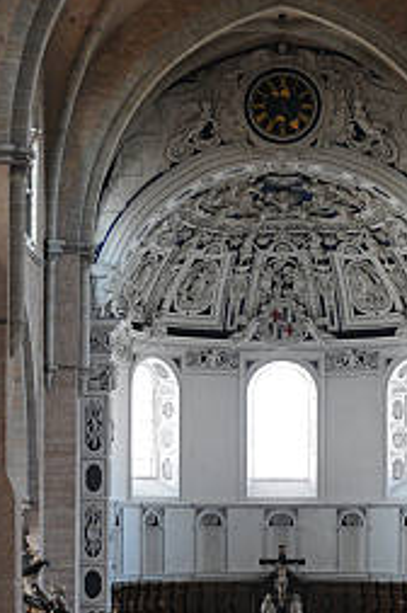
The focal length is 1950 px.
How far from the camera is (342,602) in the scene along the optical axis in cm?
5055

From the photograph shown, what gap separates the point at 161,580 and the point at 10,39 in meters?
22.4

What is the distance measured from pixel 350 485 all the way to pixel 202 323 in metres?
5.88

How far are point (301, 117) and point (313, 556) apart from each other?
1288cm

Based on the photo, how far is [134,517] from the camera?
5031cm

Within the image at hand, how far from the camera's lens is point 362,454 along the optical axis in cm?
5195

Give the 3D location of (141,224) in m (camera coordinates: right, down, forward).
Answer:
(-1.41, -1.88, 44.65)

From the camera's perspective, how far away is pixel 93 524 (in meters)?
42.2

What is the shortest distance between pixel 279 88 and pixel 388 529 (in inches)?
507

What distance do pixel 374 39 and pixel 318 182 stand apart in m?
7.67

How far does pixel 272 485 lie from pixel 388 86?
1328cm

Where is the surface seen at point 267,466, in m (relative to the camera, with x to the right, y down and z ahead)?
(1.75, 4.36, 53.09)

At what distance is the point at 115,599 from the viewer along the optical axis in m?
48.2

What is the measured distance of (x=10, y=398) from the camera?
29.9 m

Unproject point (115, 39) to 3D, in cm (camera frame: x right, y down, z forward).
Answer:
(-180, -545, 3988)

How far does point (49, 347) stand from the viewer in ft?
129

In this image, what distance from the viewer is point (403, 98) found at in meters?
44.0

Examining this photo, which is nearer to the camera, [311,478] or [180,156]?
[180,156]

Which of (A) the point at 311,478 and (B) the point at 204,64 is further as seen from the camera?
(A) the point at 311,478

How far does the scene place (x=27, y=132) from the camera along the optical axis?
31070mm
